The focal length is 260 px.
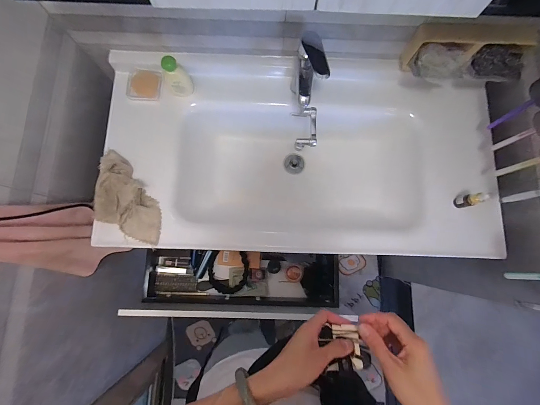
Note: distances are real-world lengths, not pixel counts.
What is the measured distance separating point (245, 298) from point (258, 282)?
0.07 m

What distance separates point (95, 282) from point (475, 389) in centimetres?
185.7

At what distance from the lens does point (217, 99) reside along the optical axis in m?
0.72

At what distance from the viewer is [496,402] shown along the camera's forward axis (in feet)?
4.28

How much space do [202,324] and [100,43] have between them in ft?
4.24

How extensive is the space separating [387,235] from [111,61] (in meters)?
0.90

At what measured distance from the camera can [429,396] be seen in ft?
1.01

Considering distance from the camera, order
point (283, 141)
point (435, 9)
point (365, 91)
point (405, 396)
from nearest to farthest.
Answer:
point (405, 396), point (435, 9), point (365, 91), point (283, 141)

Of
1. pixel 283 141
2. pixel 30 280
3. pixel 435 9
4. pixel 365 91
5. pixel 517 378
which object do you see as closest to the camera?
pixel 435 9

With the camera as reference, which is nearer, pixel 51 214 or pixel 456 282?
pixel 51 214

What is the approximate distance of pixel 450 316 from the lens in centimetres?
140.4

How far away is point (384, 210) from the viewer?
0.74 metres

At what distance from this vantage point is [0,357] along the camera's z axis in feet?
1.63

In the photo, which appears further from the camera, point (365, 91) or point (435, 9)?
point (365, 91)

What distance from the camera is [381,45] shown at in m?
0.64

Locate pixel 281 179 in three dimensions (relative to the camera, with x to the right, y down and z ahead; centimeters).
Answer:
(3.7, -7.4, 83.4)

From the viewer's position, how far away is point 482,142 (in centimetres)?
68.7

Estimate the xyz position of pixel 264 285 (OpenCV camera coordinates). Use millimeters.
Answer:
(-17, 275, 857)

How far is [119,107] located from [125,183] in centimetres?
22.9

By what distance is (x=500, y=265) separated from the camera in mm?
674

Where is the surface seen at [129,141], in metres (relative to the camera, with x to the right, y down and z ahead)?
(-0.371, -0.162, 0.684)

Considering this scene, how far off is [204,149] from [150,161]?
148 millimetres

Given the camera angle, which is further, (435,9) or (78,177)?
(78,177)
